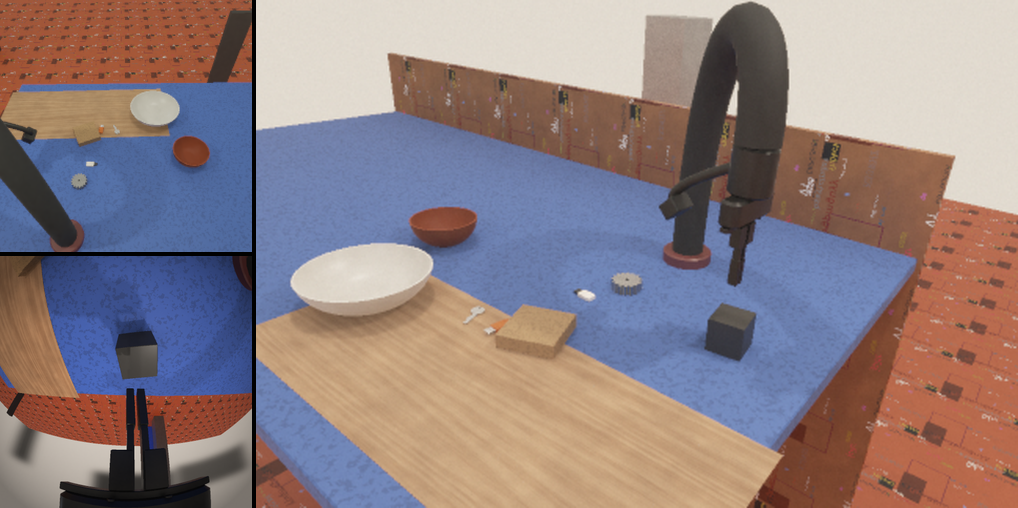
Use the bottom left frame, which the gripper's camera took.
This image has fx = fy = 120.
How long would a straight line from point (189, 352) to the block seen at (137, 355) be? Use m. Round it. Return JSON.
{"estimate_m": 0.12}

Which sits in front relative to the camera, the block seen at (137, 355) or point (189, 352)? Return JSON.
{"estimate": "block seen at (137, 355)"}

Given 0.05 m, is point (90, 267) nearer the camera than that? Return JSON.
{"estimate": false}

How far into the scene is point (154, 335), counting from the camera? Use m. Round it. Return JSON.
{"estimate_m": 0.18}

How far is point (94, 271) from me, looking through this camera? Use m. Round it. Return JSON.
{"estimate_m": 0.10}

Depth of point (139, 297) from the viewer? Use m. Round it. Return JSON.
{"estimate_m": 0.13}

